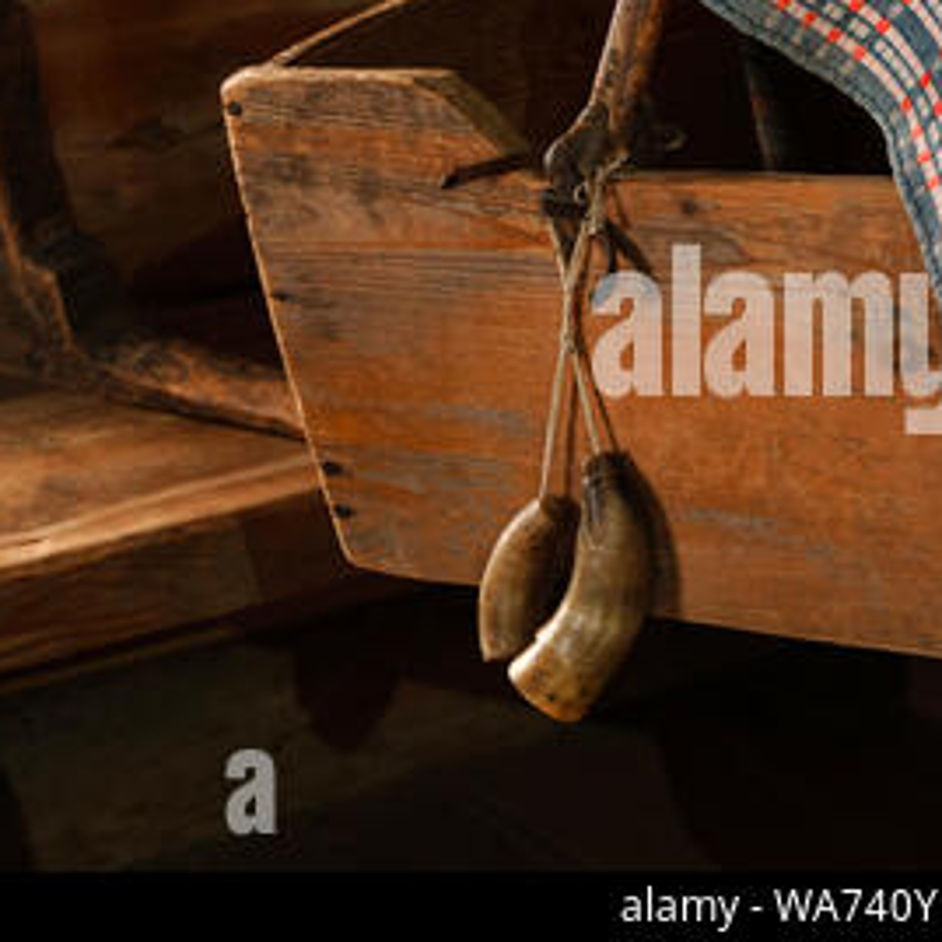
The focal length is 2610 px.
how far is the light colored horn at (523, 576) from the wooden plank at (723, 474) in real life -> 102 mm
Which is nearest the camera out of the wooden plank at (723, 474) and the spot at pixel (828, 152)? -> the wooden plank at (723, 474)
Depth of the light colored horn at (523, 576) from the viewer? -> 1183 mm
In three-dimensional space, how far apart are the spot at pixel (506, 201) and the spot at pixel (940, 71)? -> 223 mm
